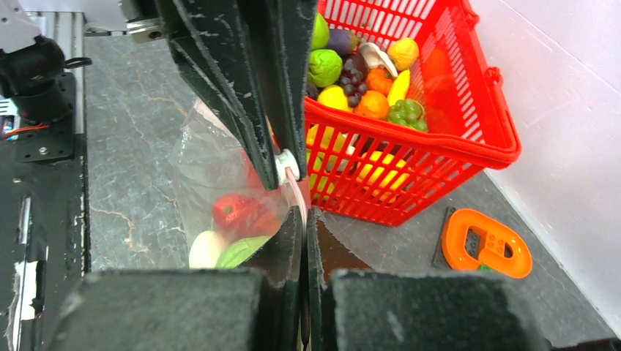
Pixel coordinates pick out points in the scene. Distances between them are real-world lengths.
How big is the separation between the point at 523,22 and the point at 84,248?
2.599ft

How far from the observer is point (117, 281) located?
32 mm

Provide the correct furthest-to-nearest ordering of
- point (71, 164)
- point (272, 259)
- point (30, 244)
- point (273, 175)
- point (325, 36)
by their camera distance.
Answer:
point (325, 36), point (71, 164), point (30, 244), point (273, 175), point (272, 259)

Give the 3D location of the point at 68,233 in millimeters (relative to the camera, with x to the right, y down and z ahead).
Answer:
(-318, 76, 415)

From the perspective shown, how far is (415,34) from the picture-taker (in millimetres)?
652

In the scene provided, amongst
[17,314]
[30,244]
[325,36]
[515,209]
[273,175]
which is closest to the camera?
[273,175]

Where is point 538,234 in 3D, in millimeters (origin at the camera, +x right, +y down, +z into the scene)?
(430, 108, 588)

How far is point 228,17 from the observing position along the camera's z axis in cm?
10.2

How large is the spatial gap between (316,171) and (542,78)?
0.458 meters

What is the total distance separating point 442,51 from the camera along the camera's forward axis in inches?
21.69

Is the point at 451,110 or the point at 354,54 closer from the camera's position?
the point at 451,110

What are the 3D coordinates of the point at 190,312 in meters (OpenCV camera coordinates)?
(-0.011, 0.013, 0.031)

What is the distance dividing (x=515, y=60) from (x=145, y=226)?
0.698 meters

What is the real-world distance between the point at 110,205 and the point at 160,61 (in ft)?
1.117

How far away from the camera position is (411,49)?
0.629m

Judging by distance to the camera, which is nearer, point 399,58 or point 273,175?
point 273,175

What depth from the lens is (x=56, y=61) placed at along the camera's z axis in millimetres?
433

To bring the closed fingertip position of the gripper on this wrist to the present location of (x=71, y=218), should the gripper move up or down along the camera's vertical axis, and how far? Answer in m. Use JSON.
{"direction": "down", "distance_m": 0.040}

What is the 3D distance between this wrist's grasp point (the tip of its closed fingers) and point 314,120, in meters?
0.177

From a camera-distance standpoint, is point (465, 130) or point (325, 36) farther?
point (325, 36)

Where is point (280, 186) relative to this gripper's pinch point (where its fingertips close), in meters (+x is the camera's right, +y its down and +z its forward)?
(-0.012, -0.012, 0.009)

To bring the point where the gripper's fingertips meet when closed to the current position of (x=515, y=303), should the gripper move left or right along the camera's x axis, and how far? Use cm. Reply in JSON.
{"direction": "right", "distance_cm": 2.2}

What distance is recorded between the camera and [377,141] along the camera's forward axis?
33.8 centimetres

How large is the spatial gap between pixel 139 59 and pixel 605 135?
835 millimetres

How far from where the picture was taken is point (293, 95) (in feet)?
0.422

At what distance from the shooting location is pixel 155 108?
1.872ft

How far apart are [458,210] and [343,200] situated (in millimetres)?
213
